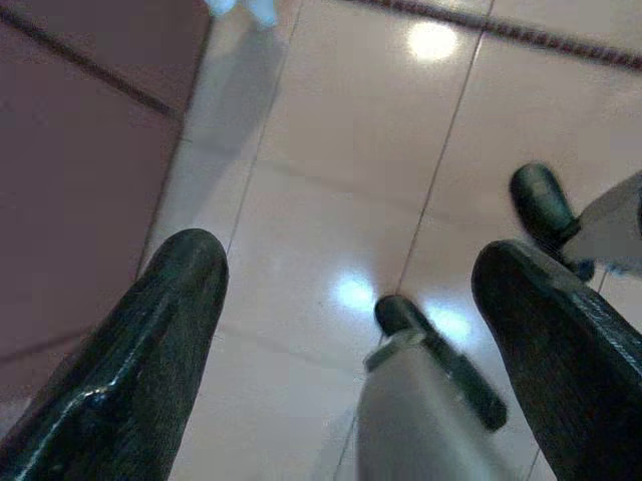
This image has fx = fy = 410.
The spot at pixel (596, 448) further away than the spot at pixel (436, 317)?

no

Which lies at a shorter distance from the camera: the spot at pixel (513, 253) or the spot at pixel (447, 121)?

the spot at pixel (513, 253)

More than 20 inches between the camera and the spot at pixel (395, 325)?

yes

